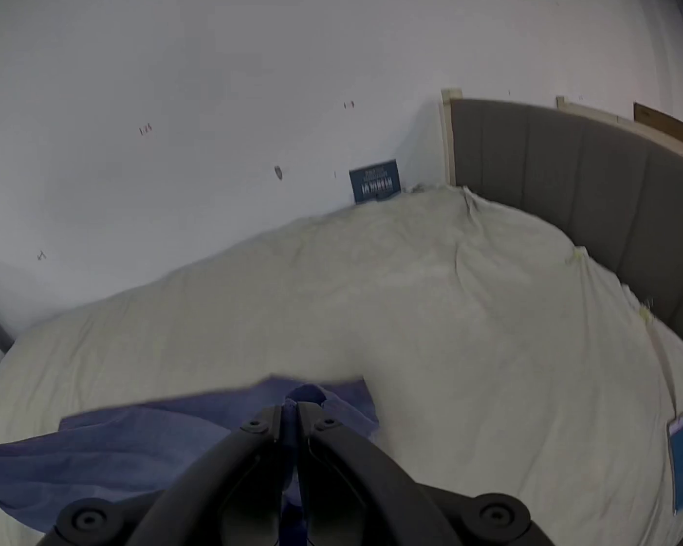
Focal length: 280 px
> I want to know how far the surface at column 370, row 345 is from the surface at column 310, row 132. Measure in mm. Return JSON.
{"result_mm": 660}
> I'm trying to figure out if the surface at column 310, row 132 or the surface at column 370, row 345 is closer to the camera. Which? Return JSON.
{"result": "surface at column 370, row 345"}
> Measure how far the surface at column 334, row 202 and the surface at column 312, row 364 are from each other. Measure in mm. Return JSON.
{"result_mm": 631}
> Which of the two, the surface at column 342, row 359 or the surface at column 334, row 202, is further from the camera? Return JSON.
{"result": "surface at column 334, row 202"}
> From where this photo was taken, how far away is the surface at column 59, row 389 (mm)? Return JSON.
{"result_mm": 390}
> How far is the surface at column 59, row 389 from the surface at column 443, row 319 (mm)? Return JSON.
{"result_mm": 882}
